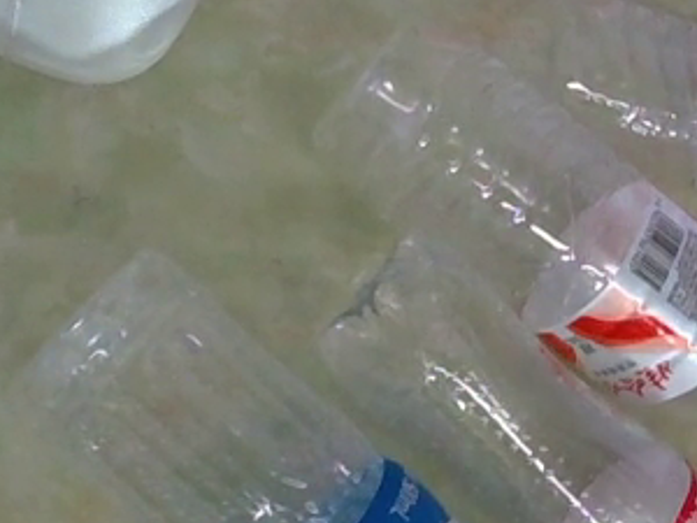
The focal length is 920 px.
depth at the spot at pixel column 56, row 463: 28.0cm.
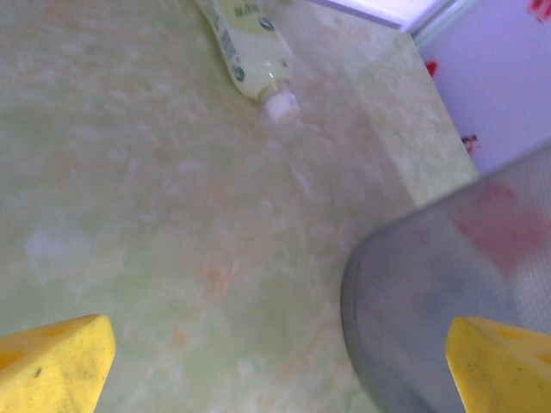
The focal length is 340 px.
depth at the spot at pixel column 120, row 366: 21.0cm.
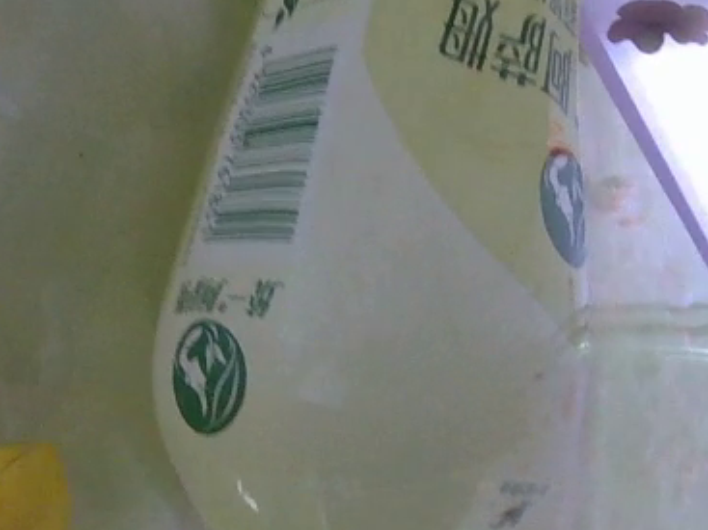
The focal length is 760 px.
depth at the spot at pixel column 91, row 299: 11.7cm.
